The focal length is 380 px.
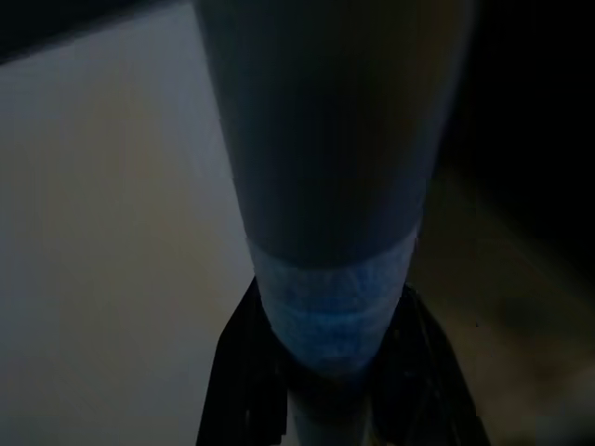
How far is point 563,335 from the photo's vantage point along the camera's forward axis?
0.800 m

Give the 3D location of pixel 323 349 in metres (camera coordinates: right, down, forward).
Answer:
(0.004, 0.021, 0.063)

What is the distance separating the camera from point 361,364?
0.068m

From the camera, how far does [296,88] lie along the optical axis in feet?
0.143

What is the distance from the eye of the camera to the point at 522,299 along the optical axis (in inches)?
31.00

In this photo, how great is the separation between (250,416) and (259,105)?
0.158 feet

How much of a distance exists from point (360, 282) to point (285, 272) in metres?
0.011

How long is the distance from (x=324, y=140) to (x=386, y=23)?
14mm

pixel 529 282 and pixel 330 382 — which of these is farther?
pixel 529 282

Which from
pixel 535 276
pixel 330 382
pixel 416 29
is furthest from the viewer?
pixel 535 276

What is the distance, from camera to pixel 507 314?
790 mm

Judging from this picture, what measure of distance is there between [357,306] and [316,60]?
0.113ft

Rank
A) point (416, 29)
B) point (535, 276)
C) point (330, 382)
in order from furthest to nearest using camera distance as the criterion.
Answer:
point (535, 276)
point (330, 382)
point (416, 29)

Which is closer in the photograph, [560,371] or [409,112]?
[409,112]

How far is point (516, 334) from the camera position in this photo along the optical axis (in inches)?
31.35

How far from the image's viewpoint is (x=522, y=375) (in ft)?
2.653

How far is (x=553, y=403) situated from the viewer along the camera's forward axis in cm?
82.3

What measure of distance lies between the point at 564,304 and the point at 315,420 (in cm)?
90.9

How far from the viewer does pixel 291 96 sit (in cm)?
4.4

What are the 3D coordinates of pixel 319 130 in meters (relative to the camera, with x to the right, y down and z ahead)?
(0.002, -0.011, 0.046)

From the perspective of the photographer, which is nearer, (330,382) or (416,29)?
(416,29)

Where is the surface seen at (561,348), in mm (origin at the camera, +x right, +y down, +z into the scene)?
(555, 271, 803)
